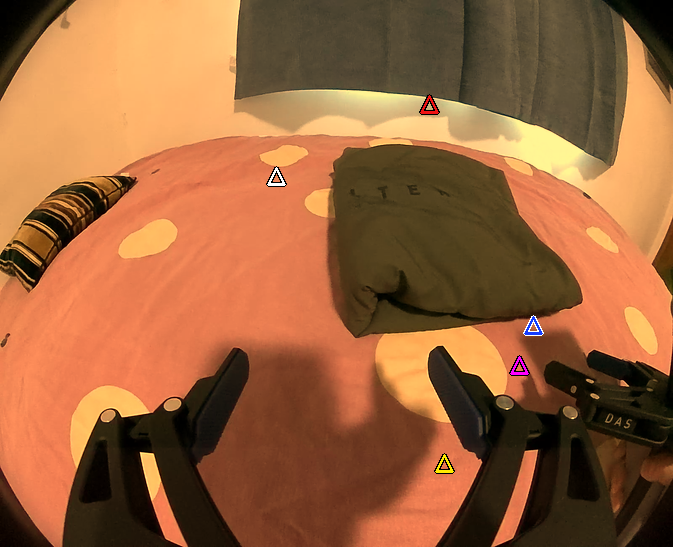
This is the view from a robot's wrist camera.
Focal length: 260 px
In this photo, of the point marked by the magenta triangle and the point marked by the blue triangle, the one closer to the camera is the point marked by the magenta triangle.
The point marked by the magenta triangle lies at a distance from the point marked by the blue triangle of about 5 centimetres.
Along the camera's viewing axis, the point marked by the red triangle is 65 centimetres out.
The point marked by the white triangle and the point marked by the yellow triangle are 46 centimetres apart.
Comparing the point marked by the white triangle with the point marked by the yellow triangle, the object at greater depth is the point marked by the white triangle.
